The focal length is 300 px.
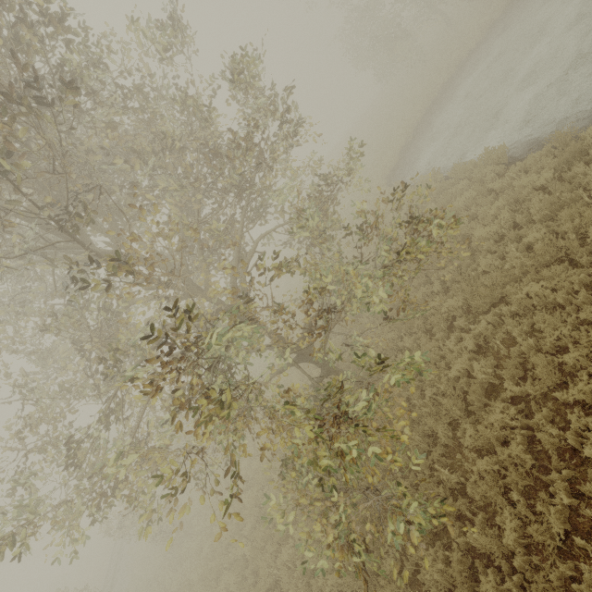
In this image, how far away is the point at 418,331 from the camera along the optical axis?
9742 mm

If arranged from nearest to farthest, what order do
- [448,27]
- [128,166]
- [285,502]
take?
[128,166]
[285,502]
[448,27]

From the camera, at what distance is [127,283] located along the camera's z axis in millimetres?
4383

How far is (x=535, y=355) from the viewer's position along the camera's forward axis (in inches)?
248

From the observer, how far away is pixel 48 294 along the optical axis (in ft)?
31.8

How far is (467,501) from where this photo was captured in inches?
238

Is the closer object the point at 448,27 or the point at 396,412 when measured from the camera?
the point at 396,412

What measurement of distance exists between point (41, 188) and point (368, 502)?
8755 mm

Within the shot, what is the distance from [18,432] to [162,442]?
308 cm

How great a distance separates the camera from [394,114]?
25.1 m

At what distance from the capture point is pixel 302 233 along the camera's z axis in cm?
671

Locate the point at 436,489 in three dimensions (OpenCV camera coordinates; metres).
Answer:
(2.97, 4.10, 6.27)

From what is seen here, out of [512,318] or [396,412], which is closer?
[396,412]

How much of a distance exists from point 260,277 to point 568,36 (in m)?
30.3

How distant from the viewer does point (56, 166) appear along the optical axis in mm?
6348

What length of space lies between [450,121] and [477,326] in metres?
14.4

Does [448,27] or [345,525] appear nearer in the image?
[345,525]

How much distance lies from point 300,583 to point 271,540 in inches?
75.8

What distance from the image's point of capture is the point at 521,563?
4.84 metres

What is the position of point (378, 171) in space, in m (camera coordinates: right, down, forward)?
(5.76, -8.65, 20.58)

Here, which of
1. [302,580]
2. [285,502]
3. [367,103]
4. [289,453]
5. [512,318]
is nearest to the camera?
[512,318]
